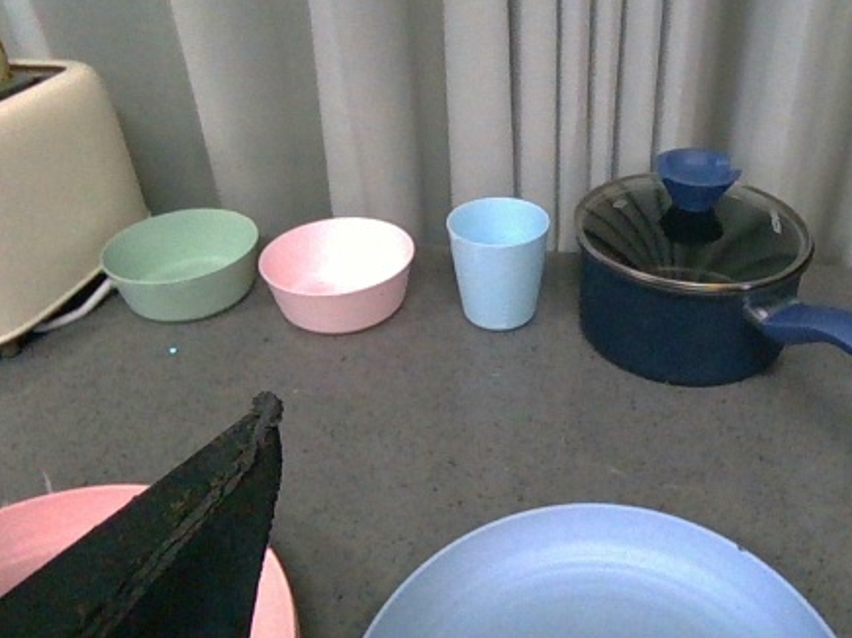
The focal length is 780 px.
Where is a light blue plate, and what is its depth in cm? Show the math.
Pixel: (600, 621)
Opposite edges: (380, 610), (815, 610)
Size in pixels = 815 - 380 = 435 px
Physical size ~ 19.8 cm
Depth = focal length * physical size / size in pixels = 780 * 19.8 / 435 = 35.5 cm
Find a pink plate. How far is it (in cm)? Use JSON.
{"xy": [22, 533], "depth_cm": 39.3}
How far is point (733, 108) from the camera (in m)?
0.653
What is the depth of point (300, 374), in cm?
54.6
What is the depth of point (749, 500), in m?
0.452
